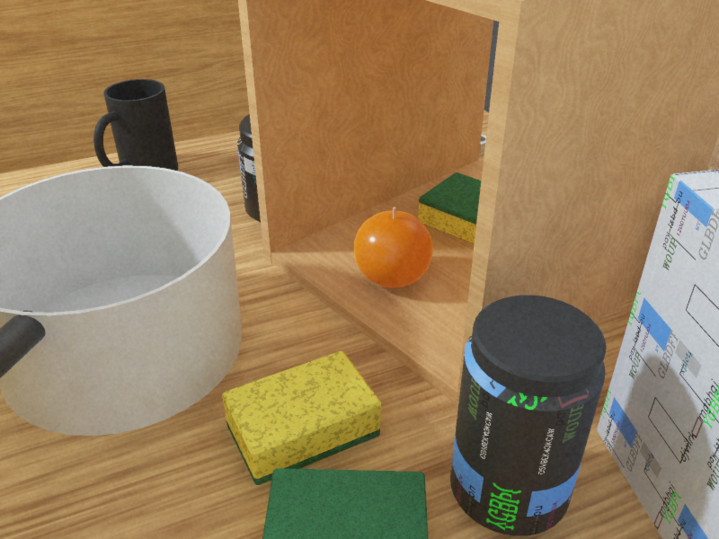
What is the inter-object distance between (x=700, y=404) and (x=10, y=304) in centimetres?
51.6

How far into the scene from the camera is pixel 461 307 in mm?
600

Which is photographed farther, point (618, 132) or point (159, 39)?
point (159, 39)

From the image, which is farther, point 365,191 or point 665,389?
point 365,191

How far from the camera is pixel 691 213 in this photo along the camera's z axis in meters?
0.368

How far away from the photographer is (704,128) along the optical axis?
56.7 centimetres

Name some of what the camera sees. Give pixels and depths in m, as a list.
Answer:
- jar (525, 412): 0.367 m
- mug (137, 126): 0.765 m
- sponge (301, 415): 0.471 m
- pot (107, 262): 0.638 m

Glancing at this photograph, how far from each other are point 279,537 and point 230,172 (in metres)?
0.517

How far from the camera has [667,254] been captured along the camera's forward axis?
1.292ft

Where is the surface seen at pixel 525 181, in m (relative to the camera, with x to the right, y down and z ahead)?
(0.100, -0.054, 0.422)

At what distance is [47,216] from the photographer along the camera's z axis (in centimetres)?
58.7

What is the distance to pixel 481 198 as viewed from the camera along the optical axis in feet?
1.373

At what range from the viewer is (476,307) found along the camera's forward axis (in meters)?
0.461

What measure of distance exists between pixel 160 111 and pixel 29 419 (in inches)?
15.33

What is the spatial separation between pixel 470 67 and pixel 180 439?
1.579 ft

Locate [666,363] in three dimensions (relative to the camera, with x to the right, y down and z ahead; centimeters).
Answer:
(17.9, 5.5, 40.7)

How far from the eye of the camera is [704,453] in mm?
381

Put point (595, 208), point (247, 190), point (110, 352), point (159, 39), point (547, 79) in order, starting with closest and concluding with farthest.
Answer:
point (547, 79)
point (110, 352)
point (595, 208)
point (247, 190)
point (159, 39)
